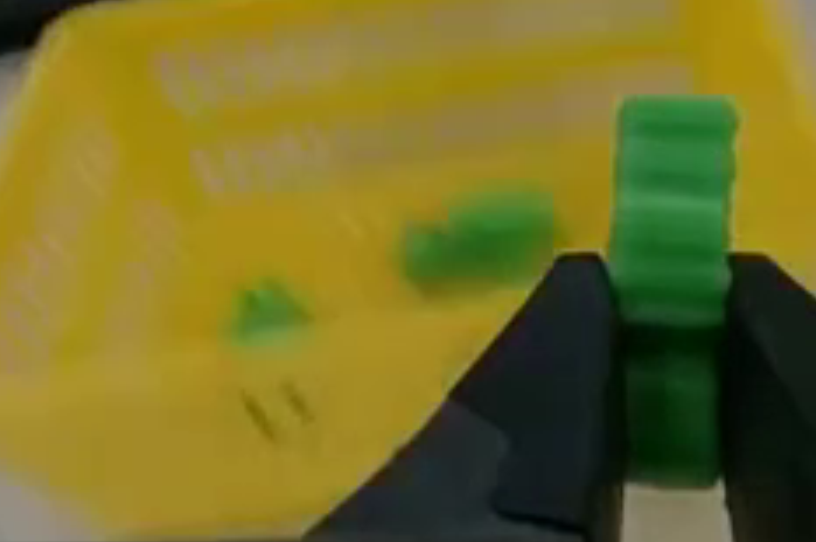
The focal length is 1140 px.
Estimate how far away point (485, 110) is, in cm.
28.3
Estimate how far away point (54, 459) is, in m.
0.177
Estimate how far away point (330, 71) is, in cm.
27.3
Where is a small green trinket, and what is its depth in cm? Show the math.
Position in the image: (667, 236)
Opposite edges: (658, 483), (677, 95)
Size in the image = sqrt((677 - 658)**2 + (483 - 95)**2) = 388 px
Real size ~ 3.4 cm
Depth = focal length * real size / size in the image = 1140 * 3.4 / 388 = 10.0 cm
